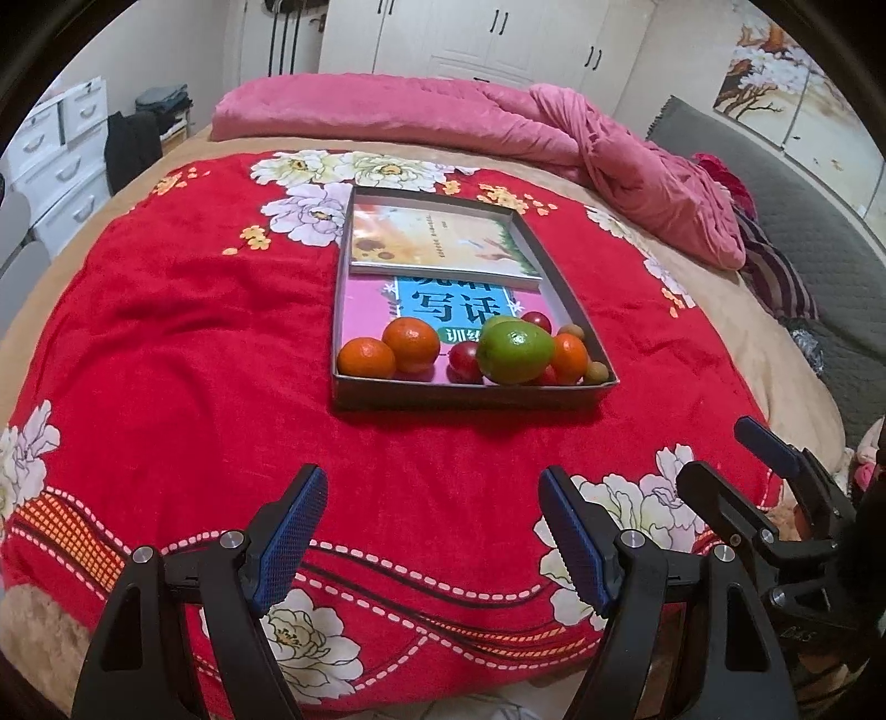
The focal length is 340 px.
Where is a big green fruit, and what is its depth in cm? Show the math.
Position in the image: (515, 353)
Endpoints: (515, 320), (515, 384)
Size in pixels = 384 - 320 = 64 px
True size ~ 4.2 cm
Distance from the camera = focal length * true size / size in pixels = 340 * 4.2 / 64 = 22.3 cm
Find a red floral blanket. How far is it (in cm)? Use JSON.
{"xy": [173, 401], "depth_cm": 18.8}
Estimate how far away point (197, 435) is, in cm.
18.2
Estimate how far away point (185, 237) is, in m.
0.279
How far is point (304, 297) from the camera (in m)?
0.273
